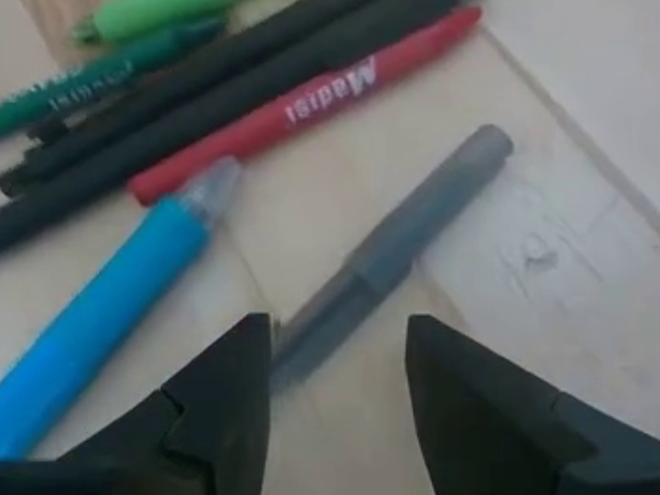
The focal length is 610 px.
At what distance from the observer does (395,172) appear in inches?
5.27

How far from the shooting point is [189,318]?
0.431ft

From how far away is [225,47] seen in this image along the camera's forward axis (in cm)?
13.9

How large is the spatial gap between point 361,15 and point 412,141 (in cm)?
3.1

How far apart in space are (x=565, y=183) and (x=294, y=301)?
6.1cm

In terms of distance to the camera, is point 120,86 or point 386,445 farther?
point 120,86

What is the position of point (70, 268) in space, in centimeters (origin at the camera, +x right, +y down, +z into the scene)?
(-6.1, 0.5, 13.8)

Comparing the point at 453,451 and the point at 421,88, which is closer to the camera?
the point at 453,451

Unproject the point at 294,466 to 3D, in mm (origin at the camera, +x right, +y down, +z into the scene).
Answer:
(-7, 43, 121)

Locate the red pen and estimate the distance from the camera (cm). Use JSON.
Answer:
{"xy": [309, 105], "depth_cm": 13.6}

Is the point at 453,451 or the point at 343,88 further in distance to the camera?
the point at 343,88

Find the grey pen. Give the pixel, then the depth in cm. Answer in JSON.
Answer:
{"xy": [393, 254], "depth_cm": 12.8}

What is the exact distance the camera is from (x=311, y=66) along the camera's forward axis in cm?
13.6

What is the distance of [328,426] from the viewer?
12.2 cm

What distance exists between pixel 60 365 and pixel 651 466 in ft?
0.346

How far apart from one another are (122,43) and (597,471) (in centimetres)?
13.8

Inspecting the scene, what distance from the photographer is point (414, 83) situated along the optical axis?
5.46 inches

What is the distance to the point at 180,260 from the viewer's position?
5.05 inches

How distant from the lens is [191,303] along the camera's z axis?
13.2 cm

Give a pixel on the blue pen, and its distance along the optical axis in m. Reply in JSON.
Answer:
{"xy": [86, 348], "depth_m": 0.123}
